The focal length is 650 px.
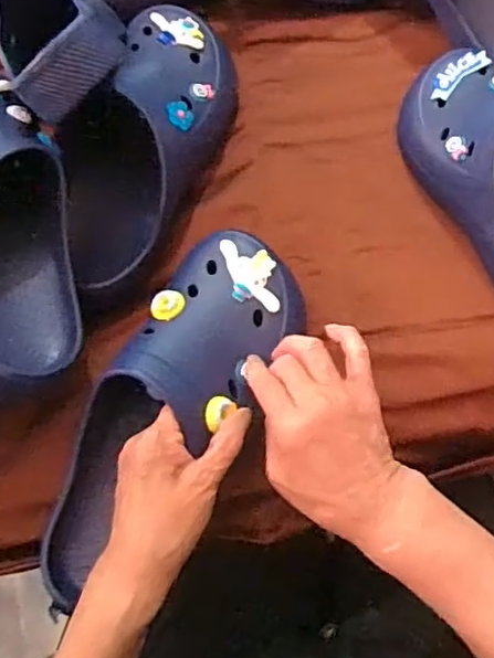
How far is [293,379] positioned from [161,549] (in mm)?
126

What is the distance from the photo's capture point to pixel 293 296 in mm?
499

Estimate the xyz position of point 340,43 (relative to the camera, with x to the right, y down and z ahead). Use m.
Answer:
(0.098, -0.296, 0.638)

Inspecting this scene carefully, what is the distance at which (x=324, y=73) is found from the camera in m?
0.628

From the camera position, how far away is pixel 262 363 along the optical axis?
463mm

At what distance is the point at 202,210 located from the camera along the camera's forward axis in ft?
1.846

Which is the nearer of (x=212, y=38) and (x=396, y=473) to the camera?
(x=396, y=473)

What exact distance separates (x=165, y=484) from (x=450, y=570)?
17.5 centimetres

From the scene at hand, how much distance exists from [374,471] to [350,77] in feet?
1.332

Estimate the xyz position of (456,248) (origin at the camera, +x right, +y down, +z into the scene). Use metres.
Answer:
(0.179, -0.069, 0.540)

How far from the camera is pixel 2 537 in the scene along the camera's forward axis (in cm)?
50.5

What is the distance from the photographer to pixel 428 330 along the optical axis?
20.26 inches

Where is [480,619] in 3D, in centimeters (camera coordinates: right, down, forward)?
(13.4, 16.4, 39.1)

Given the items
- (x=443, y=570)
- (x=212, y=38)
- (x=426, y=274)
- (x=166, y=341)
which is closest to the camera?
(x=443, y=570)

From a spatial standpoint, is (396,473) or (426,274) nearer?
(396,473)

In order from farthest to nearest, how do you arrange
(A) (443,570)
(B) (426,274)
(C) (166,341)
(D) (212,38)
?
(D) (212,38) → (B) (426,274) → (C) (166,341) → (A) (443,570)

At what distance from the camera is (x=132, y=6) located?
0.636 m

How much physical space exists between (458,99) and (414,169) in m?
0.069

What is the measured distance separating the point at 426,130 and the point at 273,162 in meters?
0.140

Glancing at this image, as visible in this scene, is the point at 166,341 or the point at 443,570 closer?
the point at 443,570

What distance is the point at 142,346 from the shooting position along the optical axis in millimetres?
455

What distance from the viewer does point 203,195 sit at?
0.564 metres

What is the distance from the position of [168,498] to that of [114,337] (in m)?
0.175
